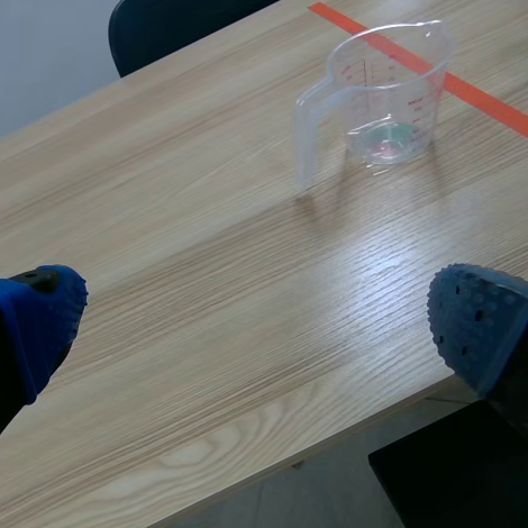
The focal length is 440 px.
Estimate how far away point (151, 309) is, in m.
0.370
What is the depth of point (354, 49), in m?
0.375
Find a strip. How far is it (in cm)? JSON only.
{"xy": [517, 120], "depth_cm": 37.3}
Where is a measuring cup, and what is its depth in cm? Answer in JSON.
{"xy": [412, 58], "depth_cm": 36.9}
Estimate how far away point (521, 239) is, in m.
0.306
